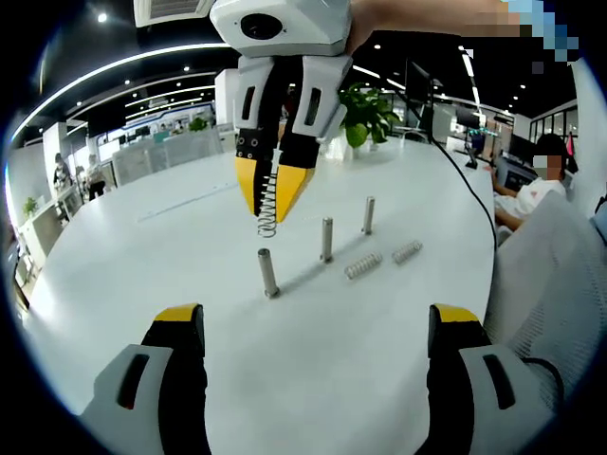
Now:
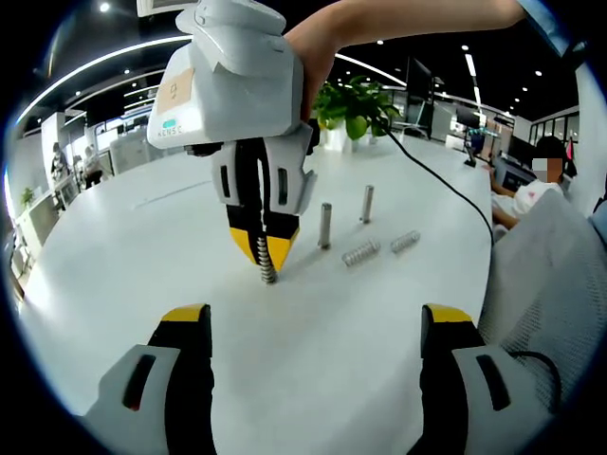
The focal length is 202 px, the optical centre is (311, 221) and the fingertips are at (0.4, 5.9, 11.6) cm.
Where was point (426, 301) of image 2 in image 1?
[433, 302]
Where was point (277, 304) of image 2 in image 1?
[280, 317]
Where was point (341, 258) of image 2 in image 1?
[344, 271]
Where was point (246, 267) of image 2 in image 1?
[248, 282]
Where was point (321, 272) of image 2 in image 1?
[324, 285]
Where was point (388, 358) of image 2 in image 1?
[395, 365]
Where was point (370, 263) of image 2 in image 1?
[372, 275]
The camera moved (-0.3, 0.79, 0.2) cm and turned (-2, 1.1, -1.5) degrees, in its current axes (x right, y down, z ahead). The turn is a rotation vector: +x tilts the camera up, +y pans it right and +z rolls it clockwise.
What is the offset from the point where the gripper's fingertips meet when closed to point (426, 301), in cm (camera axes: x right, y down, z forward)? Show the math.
Match in image 1: (433, 302)
Lens distortion: too large to triangulate
Depth by eye: about 17.3 cm
Right of the camera: about 12.0 cm
Down from the camera: about 8.4 cm
From the fingertips = (right, down, depth) - fingertips = (12.0, 8.4, 17.3) - (0.4, 5.9, 11.6) = (11.6, 2.5, 5.7) cm
Is that point where the fingertips would close? no
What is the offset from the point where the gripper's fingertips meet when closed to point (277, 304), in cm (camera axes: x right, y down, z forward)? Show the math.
Match in image 1: (280, 317)
Lens distortion: small
Without the rotation = (280, 317) rotated by (2, -1.1, 1.5) degrees = (274, 308)
Shift in y = 308 - 304 = 4 px, too small to triangulate
Depth by eye: about 17.5 cm
Right of the camera: about -3.2 cm
Down from the camera: about 7.8 cm
From the fingertips = (right, down, depth) - fingertips = (-3.2, 7.8, 17.5) - (0.4, 5.9, 11.6) = (-3.6, 1.9, 5.9) cm
Is that point where the fingertips would close? no
